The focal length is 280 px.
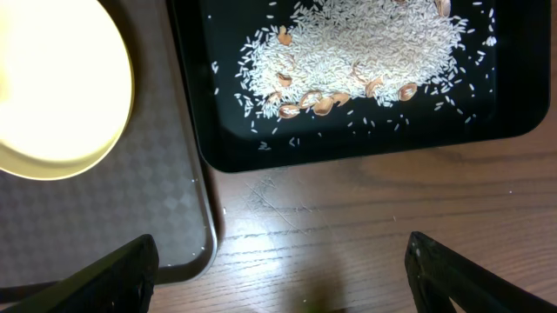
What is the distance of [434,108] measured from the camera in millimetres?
255

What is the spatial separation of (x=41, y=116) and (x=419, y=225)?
38.9 centimetres

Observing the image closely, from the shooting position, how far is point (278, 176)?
27.6 centimetres

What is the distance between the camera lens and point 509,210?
0.270m

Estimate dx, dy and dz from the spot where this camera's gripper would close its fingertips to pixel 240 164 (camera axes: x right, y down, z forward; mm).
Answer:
(-31, -26, 159)

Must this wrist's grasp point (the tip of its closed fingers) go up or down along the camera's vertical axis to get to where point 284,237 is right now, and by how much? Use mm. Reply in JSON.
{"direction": "down", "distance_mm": 49}

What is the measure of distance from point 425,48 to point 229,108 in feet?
0.596

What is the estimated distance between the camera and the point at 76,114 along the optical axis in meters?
0.273

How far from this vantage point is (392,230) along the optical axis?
280 mm

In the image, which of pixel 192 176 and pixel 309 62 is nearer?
pixel 309 62

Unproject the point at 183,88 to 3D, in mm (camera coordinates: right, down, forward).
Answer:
(-86, -62, 262)

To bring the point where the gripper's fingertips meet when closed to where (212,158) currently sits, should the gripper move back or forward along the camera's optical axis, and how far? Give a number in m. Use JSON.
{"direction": "forward", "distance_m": 0.146}

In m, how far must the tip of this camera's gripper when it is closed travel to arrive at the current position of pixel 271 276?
0.221

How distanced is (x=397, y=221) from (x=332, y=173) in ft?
0.267

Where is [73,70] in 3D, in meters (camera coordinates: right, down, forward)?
(-0.192, -0.080, 0.266)

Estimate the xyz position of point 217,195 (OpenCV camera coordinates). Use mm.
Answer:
(-59, 40, 282)

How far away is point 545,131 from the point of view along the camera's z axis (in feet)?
0.839

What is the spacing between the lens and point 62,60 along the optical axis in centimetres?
26.5

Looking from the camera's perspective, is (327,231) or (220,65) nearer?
(220,65)

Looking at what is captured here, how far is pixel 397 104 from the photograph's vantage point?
255 millimetres

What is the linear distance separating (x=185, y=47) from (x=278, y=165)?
13.1cm

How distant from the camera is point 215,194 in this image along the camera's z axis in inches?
11.11

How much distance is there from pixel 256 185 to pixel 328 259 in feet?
0.350

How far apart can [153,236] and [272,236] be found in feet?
0.405
